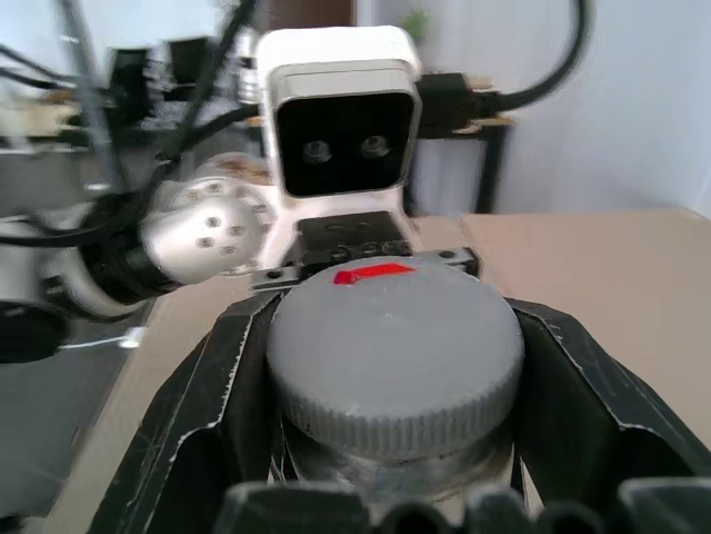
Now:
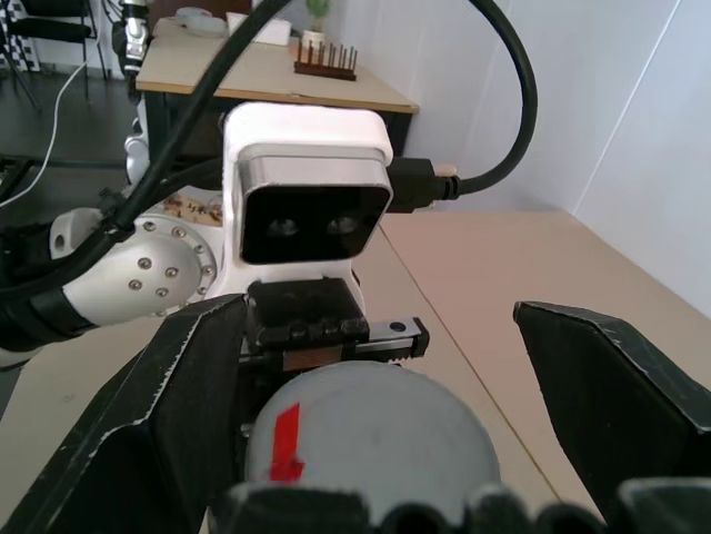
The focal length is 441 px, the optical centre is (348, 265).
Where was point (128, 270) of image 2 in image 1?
[200, 229]
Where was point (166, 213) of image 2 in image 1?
[228, 175]
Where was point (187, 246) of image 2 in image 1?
[248, 205]
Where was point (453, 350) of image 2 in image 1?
hidden
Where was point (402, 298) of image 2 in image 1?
hidden
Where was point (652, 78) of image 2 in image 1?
out of view
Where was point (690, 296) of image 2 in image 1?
out of view
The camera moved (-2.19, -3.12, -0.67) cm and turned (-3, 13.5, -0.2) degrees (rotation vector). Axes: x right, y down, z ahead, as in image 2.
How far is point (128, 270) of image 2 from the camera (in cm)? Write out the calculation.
In image 1: (200, 229)
Lens distortion: small
Corrected for the turn = (200, 229) rotated by (3, -13.5, 0.2) degrees = (71, 199)
Shift in y = 199 - 270 = -71 px
Pixels from centre = 199 - 265 = -66 px
Depth = (focal length × move down - pixels from centre × move ahead) / shift = (441 × (-3.12) - (-66) × (-0.67)) / (-71) = (-1375.92 - 44.22) / (-71) = -1420.14 / (-71) = 20.0 cm
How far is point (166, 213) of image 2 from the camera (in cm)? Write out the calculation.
In image 1: (228, 175)
Lens distortion: small
Corrected for the turn = (228, 175) rotated by (3, -13.5, 0.2) degrees = (104, 139)
Shift in y = 139 - 213 = -74 px
Pixels from centre = 139 - 265 = -126 px
Depth = (focal length × move down - pixels from centre × move ahead) / shift = (441 × (-3.12) - (-126) × (-0.67)) / (-74) = (-1375.92 - 84.42) / (-74) = -1460.34 / (-74) = 19.7 cm
